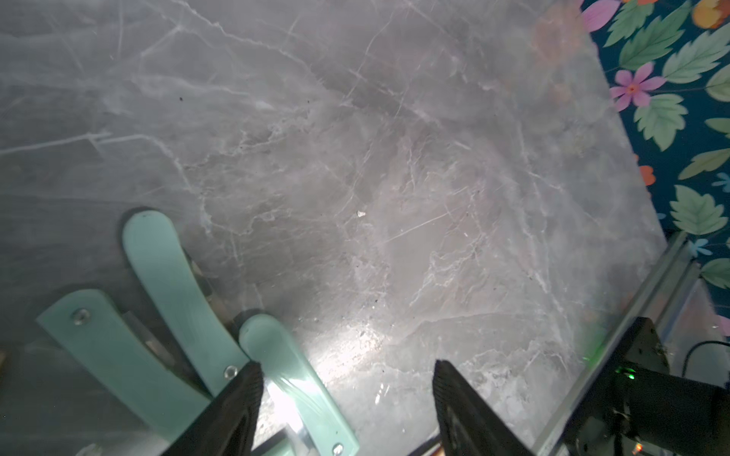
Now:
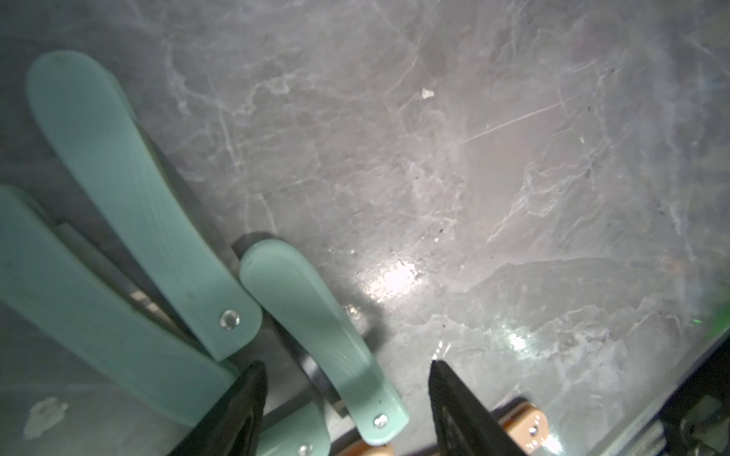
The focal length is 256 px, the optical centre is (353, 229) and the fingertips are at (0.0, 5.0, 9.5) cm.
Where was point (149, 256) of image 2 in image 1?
[183, 330]
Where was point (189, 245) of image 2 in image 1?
[209, 321]
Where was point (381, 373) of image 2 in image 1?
[338, 411]
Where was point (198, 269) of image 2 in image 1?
[213, 338]
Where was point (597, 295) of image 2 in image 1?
[495, 341]
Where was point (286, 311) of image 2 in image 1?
[269, 364]
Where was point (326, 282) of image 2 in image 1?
[297, 342]
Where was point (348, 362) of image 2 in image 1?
[314, 402]
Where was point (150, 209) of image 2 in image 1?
[187, 299]
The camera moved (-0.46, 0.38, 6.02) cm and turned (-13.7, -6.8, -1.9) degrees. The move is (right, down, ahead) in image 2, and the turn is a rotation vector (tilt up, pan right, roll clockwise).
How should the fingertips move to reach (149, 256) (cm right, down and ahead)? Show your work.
Match in image 1: (183, 330)
Lens distortion: small
With the camera's turn undone = (183, 330) rotated by (13.7, 6.8, 1.9) degrees = (230, 256)
Shift in x = 230 - 149 = 81 px
Pixels from centre = 230 - 353 = -123 px
Depth = (focal length × move right - pixels from centre × move ahead) / shift = (256 × (-0.46) - (-123) × 6.02) / 81 = (-117.76 - (-740.46)) / 81 = 622.7 / 81 = 7.7 cm
Right of the camera = (x - centre x) × depth / focal length = (149 - 353) × 7.7 / 256 = -6.1 cm
Down from the camera = (y - centre y) × depth / focal length = (256 - 229) × 7.7 / 256 = 0.8 cm
From the fingertips = (right, down, depth) - fingertips = (-6.1, 0.8, 7.7) - (0.0, 5.0, 9.5) = (-6.1, -4.2, -1.8) cm
Between the fingers? no
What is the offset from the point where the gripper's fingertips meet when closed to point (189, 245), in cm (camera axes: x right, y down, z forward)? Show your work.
Match in image 1: (209, 321)
Lens distortion: small
With the camera's turn undone = (209, 321) rotated by (13.7, 6.8, 1.9) degrees = (251, 249)
Shift in x = 251 - 189 = 62 px
Pixels from centre = 251 - 353 = -102 px
Depth = (focal length × move right - pixels from centre × move ahead) / shift = (256 × (-0.46) - (-102) × 6.02) / 62 = (-117.76 - (-614.04)) / 62 = 496.28 / 62 = 8.0 cm
Right of the camera = (x - centre x) × depth / focal length = (189 - 353) × 8.0 / 256 = -5.1 cm
Down from the camera = (y - centre y) × depth / focal length = (245 - 229) × 8.0 / 256 = 0.5 cm
From the fingertips = (right, down, depth) - fingertips = (-5.1, 0.5, 8.0) - (0.0, 5.0, 9.5) = (-5.1, -4.5, -1.5) cm
Between the fingers? no
